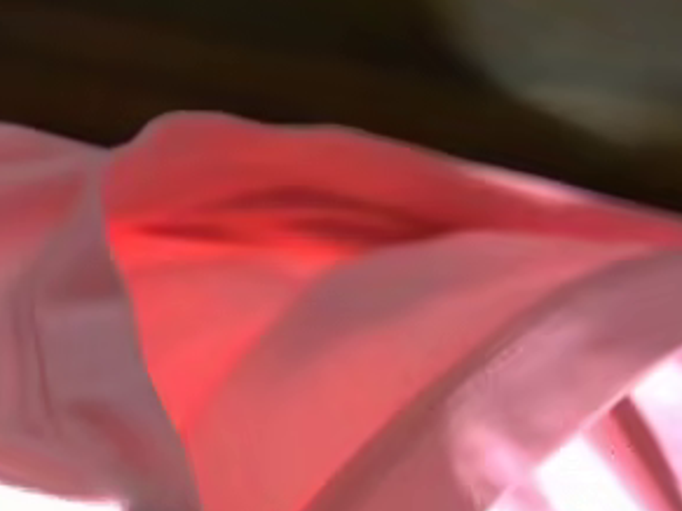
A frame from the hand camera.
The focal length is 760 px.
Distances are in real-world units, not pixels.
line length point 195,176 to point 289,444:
6.6 cm
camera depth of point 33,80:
17.5 cm
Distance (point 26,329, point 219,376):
4.9 cm
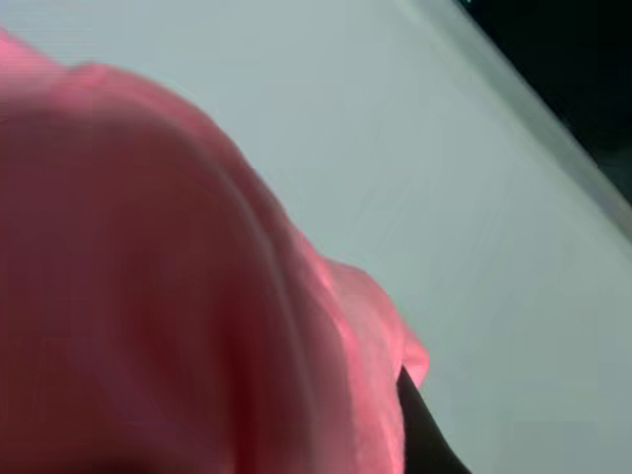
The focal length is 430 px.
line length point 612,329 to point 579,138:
20.4 cm
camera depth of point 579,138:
33.0 cm
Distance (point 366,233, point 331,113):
10.6 cm
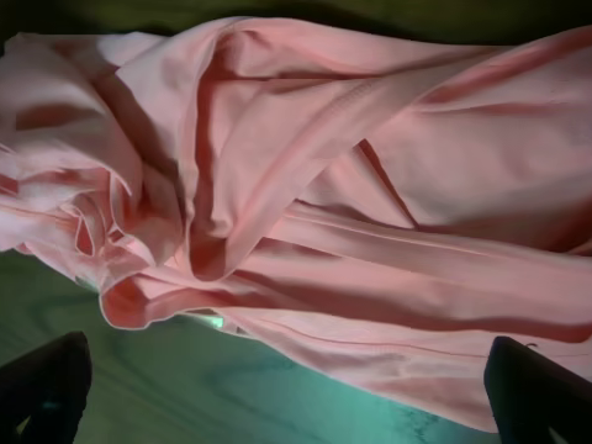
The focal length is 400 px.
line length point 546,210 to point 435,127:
6.0 cm
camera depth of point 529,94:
17.0 cm
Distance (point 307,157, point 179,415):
22.8 cm
